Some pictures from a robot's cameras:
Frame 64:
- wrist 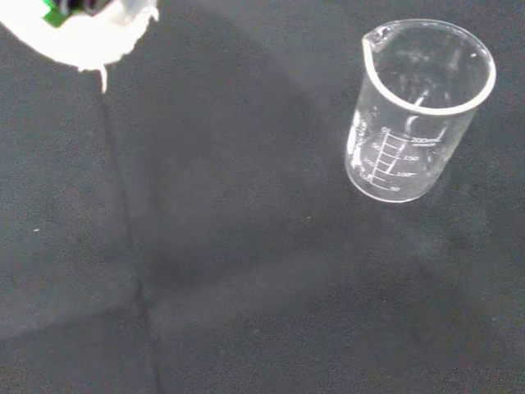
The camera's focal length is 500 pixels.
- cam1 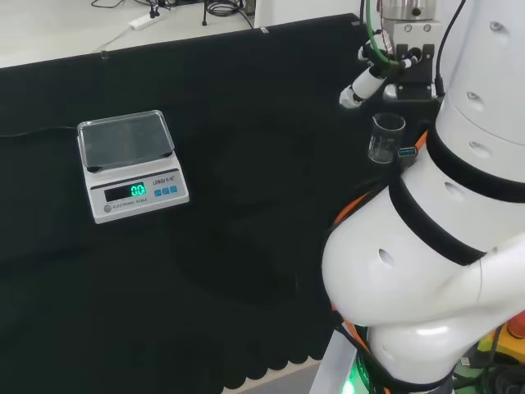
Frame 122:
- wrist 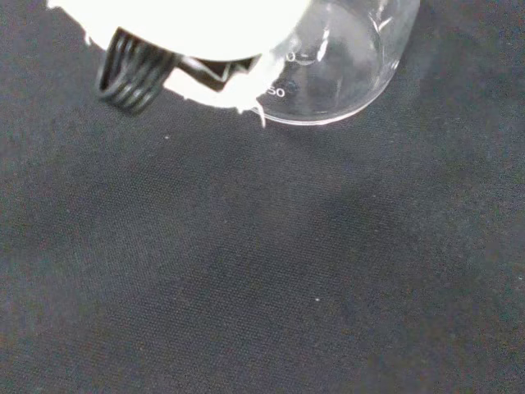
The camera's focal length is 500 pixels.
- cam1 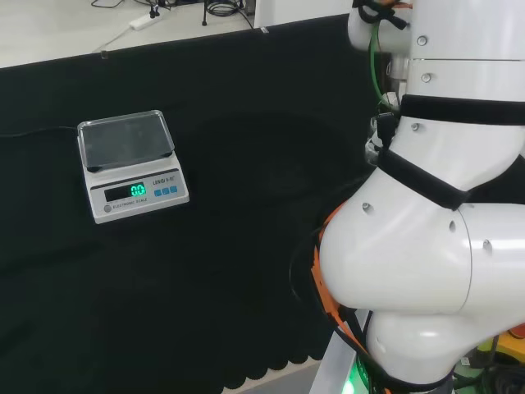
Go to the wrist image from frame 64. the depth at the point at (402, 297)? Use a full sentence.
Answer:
Relative to the camera, the point at (402, 297) sits at a depth of 0.311 meters.
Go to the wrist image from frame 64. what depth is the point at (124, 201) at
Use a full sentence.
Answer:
The z-distance from the camera to the point at (124, 201) is 0.347 meters.
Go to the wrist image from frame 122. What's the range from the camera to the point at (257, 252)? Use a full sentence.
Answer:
The photo places the point at (257, 252) at a depth of 0.156 meters.
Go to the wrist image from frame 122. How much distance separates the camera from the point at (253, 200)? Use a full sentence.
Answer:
The point at (253, 200) sits 0.163 meters from the camera.
